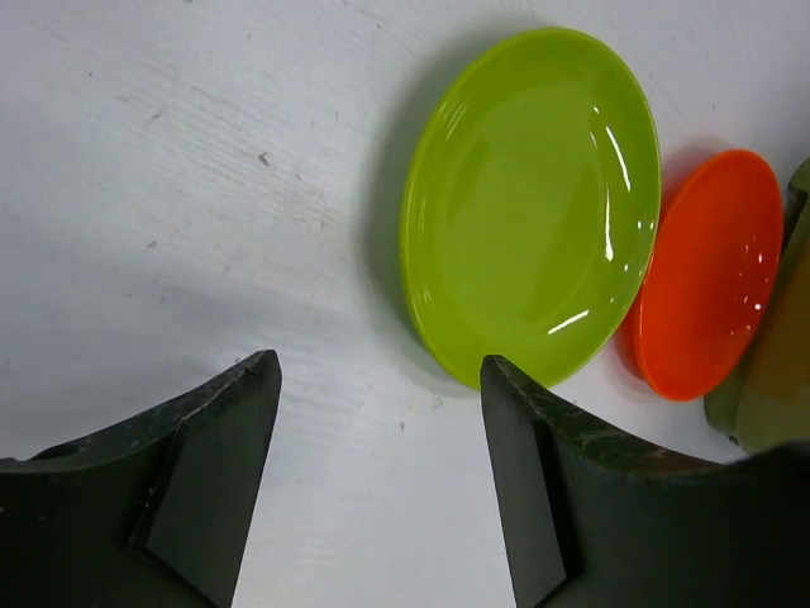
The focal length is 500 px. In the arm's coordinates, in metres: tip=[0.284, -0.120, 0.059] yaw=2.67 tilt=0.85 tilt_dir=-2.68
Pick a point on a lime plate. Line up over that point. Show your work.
Lime plate: at (532, 204)
Where the gripper would land: (319, 333)
Gap right in the image ≈ 0.098 m
Gap up in the image ≈ 0.044 m
Image right, in the arm's axes = (cos(yaw), sin(yaw)) = (cos(2.67), sin(2.67)) = (-0.891, 0.454)
Image up, in the arm's axes = (-sin(yaw), cos(yaw)) = (-0.454, -0.891)
Move = gap right × image right + gap up × image up = 0.098 × (-0.891, 0.454) + 0.044 × (-0.454, -0.891) = (-0.107, 0.005) m
New position = tip + move = (0.284, -0.120) + (-0.107, 0.005) = (0.177, -0.115) m
Length of the move = √((-0.107)² + 0.005²) = 0.107 m
Lined up to begin with (within 0.02 m)? 0.107 ≥ 0.02, so no
